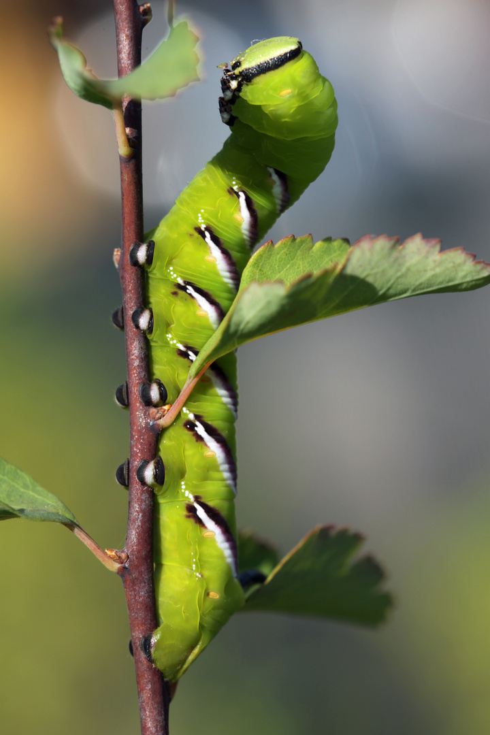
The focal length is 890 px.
The depth at the leaf @ (143, 78) is 8.6 cm.
As the crow flies, the leaf stem @ (180, 401) to the leaf @ (143, 78) is 3.6 cm.
